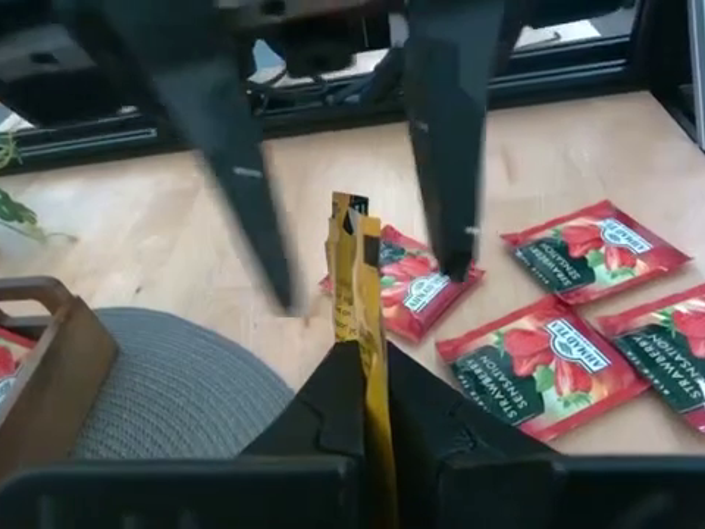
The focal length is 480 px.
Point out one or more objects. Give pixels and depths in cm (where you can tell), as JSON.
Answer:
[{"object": "orange sachet", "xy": [357, 279]}, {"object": "red sachets", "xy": [530, 353], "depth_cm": 23.6}]

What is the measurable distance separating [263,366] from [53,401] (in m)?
0.108

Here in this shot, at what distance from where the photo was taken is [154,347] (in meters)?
0.285

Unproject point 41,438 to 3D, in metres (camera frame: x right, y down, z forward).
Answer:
(-0.152, 0.085, 0.218)

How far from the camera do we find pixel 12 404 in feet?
0.671

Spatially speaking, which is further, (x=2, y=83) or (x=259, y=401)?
(x=259, y=401)

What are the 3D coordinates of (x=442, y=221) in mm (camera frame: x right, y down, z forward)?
(20, -10, 108)

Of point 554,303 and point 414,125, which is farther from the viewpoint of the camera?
point 554,303

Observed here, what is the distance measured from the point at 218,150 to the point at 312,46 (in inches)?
1.70

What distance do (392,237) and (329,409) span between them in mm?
250

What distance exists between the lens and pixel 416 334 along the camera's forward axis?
25.6 centimetres

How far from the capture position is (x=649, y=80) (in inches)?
15.69

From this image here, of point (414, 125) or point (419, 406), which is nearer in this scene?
point (419, 406)

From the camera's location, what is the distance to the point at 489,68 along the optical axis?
10.9 cm

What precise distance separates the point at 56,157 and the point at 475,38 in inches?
20.42

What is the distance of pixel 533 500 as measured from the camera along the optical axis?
4.0 centimetres

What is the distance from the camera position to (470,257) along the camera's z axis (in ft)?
0.356

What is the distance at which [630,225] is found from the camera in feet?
0.948
